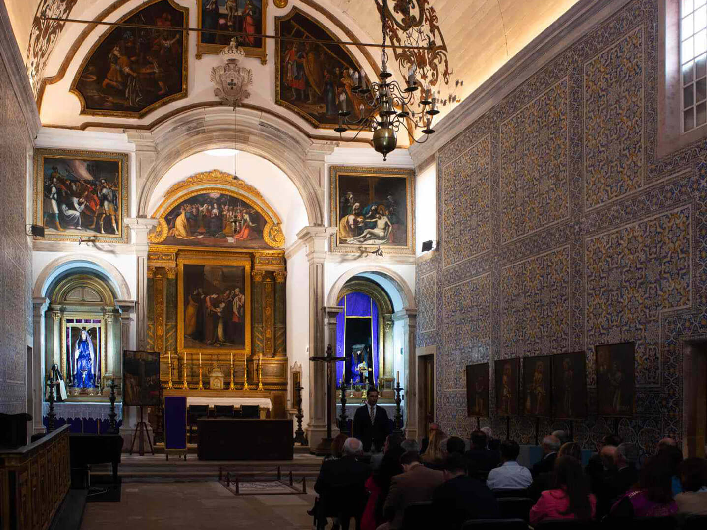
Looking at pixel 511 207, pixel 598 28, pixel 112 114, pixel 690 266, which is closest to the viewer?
pixel 690 266

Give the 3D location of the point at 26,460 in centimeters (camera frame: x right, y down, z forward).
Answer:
(-225, 134, 693)

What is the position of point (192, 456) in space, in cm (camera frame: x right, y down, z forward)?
(-350, 417, 2186)

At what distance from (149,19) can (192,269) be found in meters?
8.59

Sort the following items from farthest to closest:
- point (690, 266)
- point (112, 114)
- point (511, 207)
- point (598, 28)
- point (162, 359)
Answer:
point (162, 359) → point (112, 114) → point (511, 207) → point (598, 28) → point (690, 266)

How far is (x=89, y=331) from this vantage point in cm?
2623

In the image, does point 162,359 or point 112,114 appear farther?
point 162,359

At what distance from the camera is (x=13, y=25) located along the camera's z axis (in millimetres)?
17113

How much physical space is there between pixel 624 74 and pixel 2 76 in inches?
388

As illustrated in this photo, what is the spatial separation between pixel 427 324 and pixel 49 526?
546 inches

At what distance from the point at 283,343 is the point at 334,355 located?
6772 mm

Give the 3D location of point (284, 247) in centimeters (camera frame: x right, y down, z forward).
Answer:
(-202, -51, 2935)

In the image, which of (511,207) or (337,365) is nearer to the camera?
(511,207)

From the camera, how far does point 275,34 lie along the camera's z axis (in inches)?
913

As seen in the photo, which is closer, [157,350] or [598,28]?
[598,28]

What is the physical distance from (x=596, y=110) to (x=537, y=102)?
7.25 ft

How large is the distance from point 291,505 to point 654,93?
750 centimetres

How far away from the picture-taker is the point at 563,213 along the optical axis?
15.5m

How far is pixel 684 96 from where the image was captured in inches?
489

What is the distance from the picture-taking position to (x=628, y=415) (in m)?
12.6

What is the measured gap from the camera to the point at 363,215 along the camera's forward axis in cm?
2347

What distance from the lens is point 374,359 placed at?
2595 cm

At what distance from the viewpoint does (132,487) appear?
1702 centimetres
